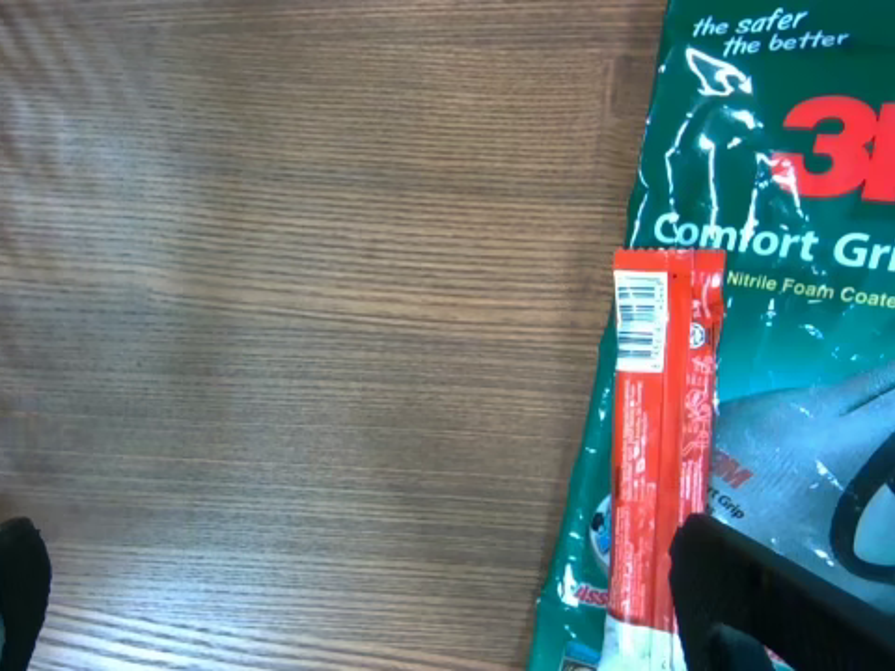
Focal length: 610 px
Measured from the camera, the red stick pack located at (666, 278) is 19.1 cm away.
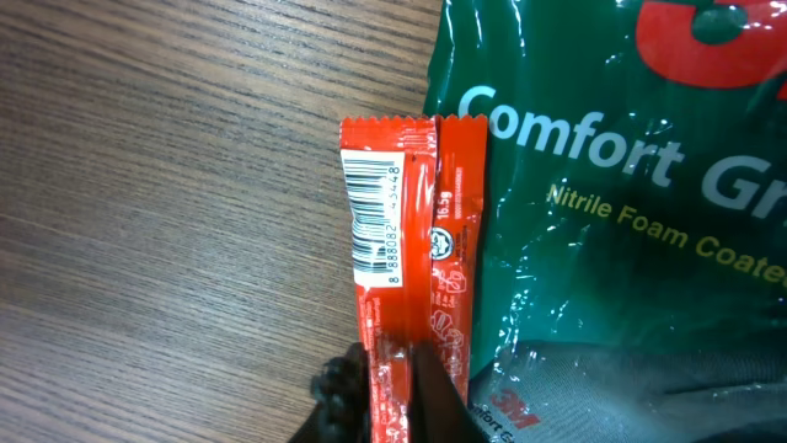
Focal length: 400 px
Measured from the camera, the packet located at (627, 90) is 7.5 cm away.
